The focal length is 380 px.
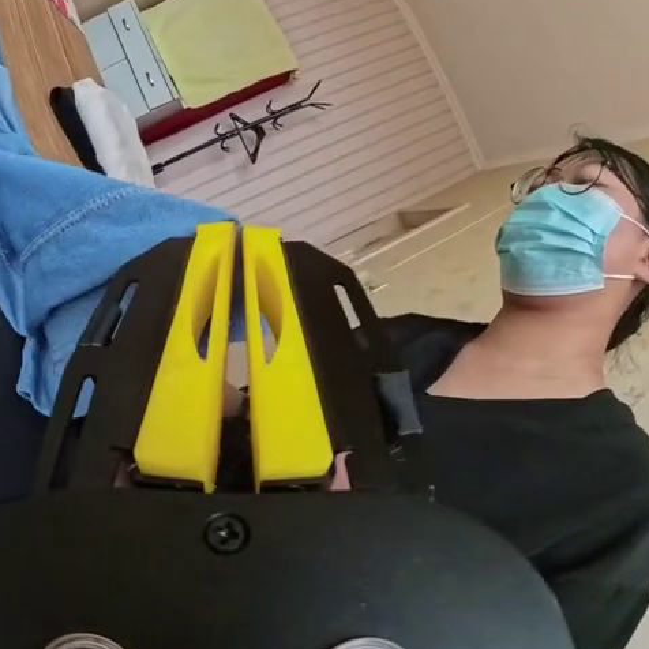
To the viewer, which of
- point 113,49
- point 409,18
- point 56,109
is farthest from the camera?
point 409,18

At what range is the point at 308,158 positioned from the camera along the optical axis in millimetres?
3434

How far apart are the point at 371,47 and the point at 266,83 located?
1.298m

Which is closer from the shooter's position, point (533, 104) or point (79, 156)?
point (79, 156)

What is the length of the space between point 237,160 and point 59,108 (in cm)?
264.0

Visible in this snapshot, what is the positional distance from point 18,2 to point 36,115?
0.497m

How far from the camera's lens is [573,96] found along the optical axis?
2.375 m

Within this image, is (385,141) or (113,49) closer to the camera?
(113,49)

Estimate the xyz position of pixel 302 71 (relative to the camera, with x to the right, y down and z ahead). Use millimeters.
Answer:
(-136, -2389, 3162)

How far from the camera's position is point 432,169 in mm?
3805

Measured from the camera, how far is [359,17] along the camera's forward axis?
314.7 centimetres

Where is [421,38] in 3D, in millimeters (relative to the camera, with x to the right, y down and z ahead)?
(1199, -2942, 3357)

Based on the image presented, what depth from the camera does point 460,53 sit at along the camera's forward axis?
10.176 ft

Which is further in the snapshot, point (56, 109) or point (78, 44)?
point (78, 44)

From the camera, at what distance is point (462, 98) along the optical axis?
3.539m

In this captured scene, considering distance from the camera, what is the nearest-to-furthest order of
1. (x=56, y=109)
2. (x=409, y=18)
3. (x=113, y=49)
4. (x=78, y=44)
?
(x=56, y=109), (x=78, y=44), (x=113, y=49), (x=409, y=18)

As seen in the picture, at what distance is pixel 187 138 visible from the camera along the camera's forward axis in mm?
3024

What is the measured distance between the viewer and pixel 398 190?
3.767 m

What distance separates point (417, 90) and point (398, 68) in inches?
12.12

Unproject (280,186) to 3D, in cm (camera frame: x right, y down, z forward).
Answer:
(-39.6, -128.8, 344.2)

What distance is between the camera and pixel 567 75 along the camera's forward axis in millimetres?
2293

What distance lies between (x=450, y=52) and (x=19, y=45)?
391.9 centimetres

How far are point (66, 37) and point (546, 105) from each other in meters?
3.457
